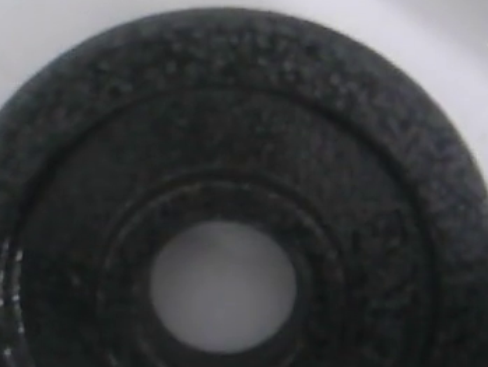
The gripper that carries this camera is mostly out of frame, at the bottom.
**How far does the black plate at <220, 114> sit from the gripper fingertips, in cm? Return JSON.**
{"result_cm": 4.9}

